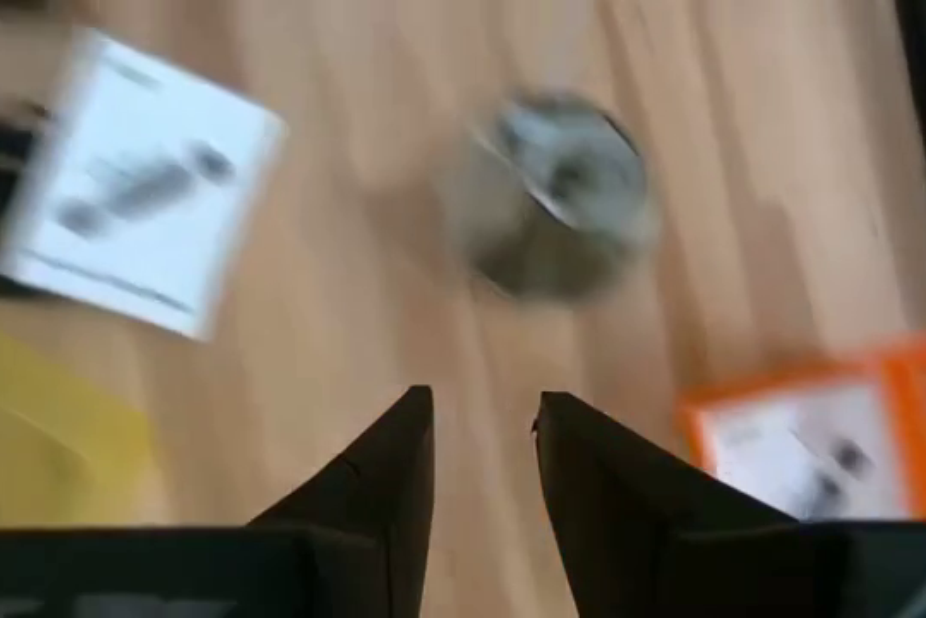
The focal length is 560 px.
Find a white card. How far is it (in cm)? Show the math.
Location: (144, 179)
Edge pixels: (94, 305), (186, 72)
Span in pixels = sqrt((186 - 94)**2 + (305 - 72)**2) = 251 px
True span ~ 11.8 cm
Distance from the camera = focal length * true span / span in pixels = 560 * 11.8 / 251 = 26.3 cm
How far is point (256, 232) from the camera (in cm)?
28.4
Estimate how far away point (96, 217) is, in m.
0.257
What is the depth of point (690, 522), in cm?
5.8
